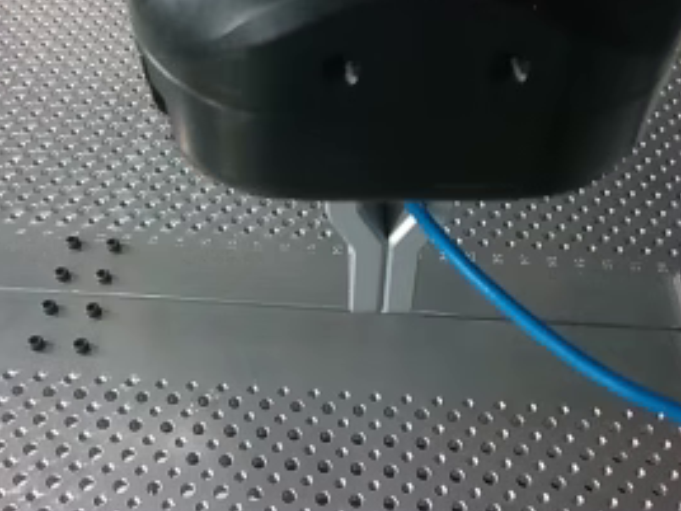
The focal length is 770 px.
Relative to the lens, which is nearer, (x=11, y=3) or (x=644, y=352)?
(x=644, y=352)

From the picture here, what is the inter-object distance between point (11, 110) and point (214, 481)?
398mm

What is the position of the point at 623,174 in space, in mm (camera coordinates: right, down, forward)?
(232, -67, 642)

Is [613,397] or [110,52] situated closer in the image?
[613,397]

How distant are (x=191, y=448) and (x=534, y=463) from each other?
0.688ft

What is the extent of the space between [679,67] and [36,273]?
59.8 centimetres

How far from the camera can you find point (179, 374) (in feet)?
1.65

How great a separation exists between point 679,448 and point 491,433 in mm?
115

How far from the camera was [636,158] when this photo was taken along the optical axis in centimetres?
65.4

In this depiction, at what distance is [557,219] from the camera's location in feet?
1.99

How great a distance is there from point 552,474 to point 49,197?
1.383 feet

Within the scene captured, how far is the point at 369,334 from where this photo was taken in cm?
52.9

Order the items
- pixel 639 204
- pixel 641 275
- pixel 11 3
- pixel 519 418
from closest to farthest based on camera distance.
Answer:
1. pixel 519 418
2. pixel 641 275
3. pixel 639 204
4. pixel 11 3

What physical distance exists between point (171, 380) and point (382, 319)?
0.15m

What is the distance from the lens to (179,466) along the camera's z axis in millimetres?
462

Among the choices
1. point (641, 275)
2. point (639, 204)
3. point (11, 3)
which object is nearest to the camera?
point (641, 275)

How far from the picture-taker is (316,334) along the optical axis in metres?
0.53

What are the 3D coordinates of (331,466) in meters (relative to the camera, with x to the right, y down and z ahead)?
(-0.005, 0.128, 0.466)

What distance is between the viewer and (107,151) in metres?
0.64

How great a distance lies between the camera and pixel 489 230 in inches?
23.48

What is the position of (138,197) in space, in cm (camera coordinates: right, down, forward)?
(-16.0, -4.6, 60.8)

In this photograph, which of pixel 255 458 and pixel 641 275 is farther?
pixel 641 275

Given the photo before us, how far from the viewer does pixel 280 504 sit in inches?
17.68
